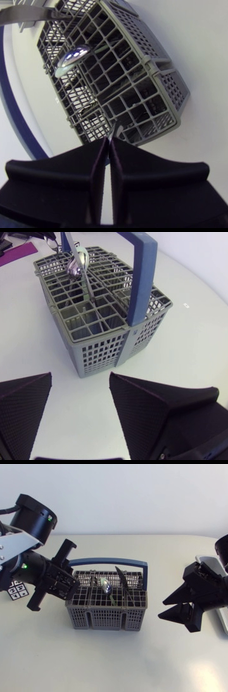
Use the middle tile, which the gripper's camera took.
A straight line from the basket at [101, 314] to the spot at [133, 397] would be 0.11m long.
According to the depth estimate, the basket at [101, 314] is 0.16m from the camera.
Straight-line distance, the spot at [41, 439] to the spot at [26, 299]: 0.33m.
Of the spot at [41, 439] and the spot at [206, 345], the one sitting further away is the spot at [206, 345].
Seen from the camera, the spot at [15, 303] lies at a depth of 0.30m.
